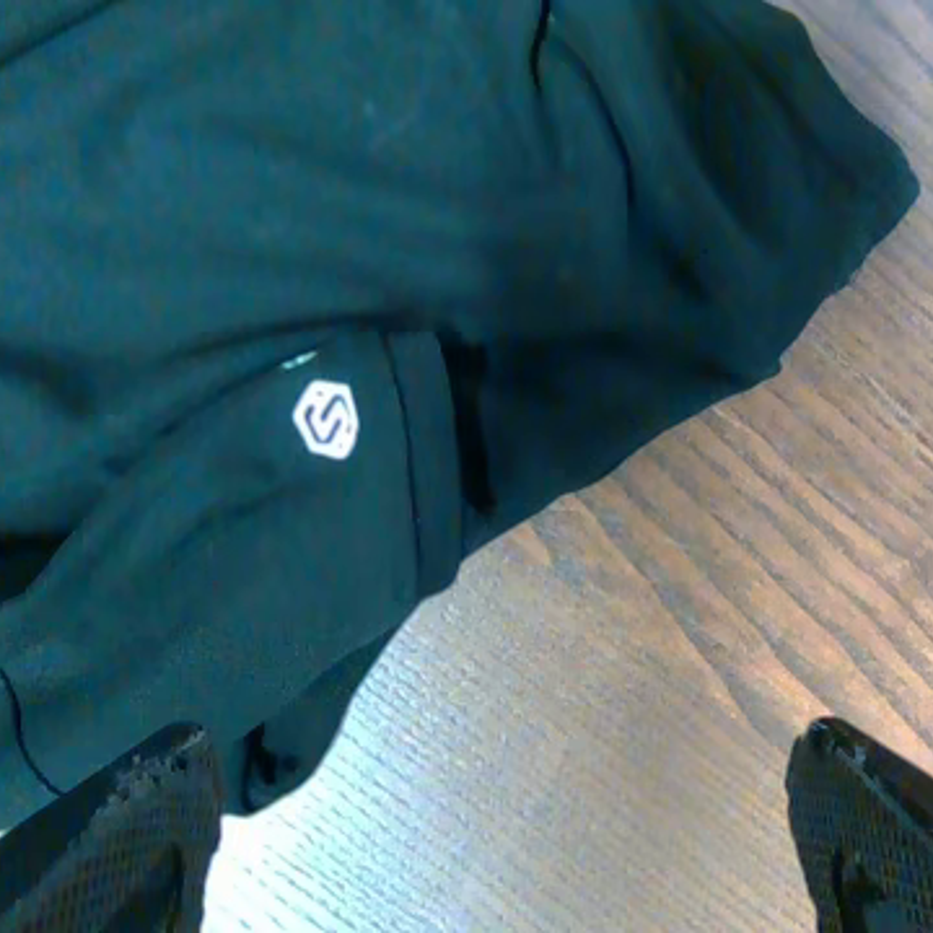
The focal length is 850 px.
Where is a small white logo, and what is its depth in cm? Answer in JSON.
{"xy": [327, 415], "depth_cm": 20.8}
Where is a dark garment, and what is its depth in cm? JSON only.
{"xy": [73, 224], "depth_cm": 23.0}
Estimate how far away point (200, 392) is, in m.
0.222
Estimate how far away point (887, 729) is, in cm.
26.2
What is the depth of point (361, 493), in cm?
20.9
